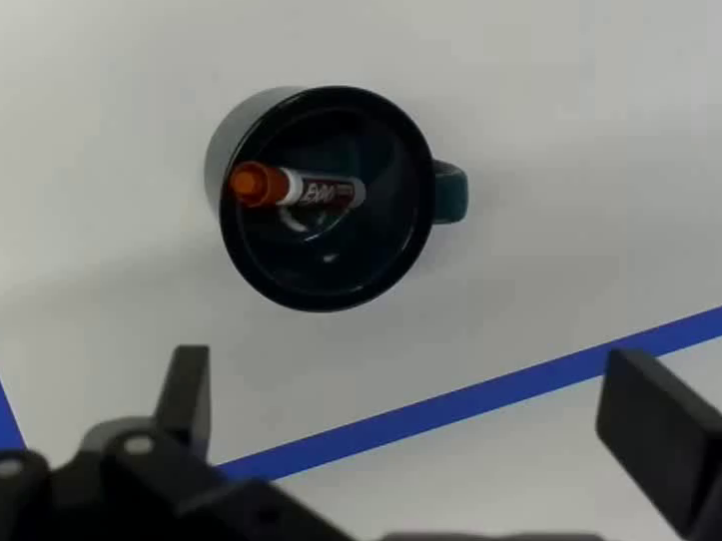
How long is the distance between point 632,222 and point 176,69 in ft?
0.992

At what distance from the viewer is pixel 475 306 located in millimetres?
478

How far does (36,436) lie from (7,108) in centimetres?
19.0

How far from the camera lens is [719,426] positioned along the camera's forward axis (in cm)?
13.4

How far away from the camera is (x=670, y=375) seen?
0.488 feet

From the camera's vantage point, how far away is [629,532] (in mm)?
584

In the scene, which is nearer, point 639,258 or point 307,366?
point 307,366

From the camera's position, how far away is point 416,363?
477 millimetres

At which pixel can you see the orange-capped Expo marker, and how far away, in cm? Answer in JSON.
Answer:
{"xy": [312, 190], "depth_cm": 34.3}

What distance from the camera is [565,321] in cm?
50.3

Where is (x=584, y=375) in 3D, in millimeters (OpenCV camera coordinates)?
(150, 72, 523)

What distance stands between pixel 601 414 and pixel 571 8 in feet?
1.090

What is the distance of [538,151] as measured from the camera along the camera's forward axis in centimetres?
45.8

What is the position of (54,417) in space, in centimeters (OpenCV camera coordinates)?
(-18.0, 8.7, 41.0)

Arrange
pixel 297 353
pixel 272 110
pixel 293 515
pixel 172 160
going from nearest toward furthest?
pixel 293 515 → pixel 272 110 → pixel 172 160 → pixel 297 353

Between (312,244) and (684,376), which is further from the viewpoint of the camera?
(684,376)

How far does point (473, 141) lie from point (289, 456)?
0.741 feet

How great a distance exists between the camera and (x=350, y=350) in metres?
0.458
